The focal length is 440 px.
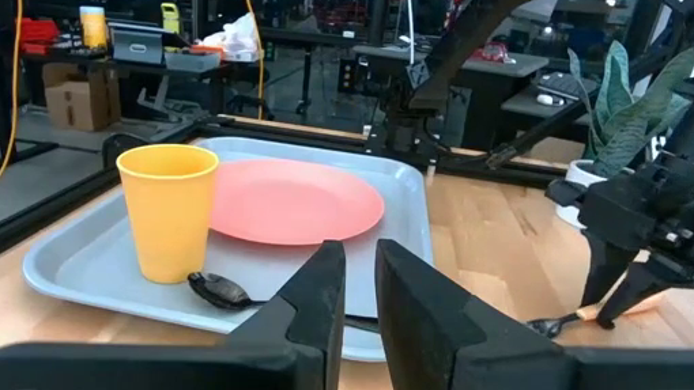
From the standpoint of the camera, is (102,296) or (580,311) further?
(580,311)

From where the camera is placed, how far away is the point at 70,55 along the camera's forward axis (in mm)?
1996

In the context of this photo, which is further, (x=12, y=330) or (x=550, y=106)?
(x=550, y=106)

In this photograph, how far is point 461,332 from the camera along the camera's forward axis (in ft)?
0.207

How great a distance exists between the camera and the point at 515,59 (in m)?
1.293

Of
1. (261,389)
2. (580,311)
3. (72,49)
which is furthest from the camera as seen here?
(72,49)

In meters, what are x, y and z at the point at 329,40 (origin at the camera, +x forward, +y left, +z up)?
(3.138, 0.127, 1.116)

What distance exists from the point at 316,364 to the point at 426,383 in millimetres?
28

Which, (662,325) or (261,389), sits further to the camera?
(662,325)

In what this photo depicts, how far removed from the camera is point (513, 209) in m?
0.647

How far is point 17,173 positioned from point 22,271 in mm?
2581

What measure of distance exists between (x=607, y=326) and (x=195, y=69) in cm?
189.1

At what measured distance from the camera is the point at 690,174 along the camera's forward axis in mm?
345

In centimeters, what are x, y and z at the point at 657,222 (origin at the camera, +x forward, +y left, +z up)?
(35.4, -23.9, -2.1)

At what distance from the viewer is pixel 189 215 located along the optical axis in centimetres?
35.4

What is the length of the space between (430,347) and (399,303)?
0.015m

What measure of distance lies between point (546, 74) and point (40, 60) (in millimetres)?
2230

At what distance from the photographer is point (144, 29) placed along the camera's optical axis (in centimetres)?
195.0

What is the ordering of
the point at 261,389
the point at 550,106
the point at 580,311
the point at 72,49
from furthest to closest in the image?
the point at 72,49 > the point at 550,106 > the point at 580,311 > the point at 261,389

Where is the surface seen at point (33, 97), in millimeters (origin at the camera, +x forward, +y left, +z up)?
(3180, 2411, 752)

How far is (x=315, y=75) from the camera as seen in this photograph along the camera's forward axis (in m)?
3.412

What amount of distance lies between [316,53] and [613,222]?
3232mm

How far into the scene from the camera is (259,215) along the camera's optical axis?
0.506 meters
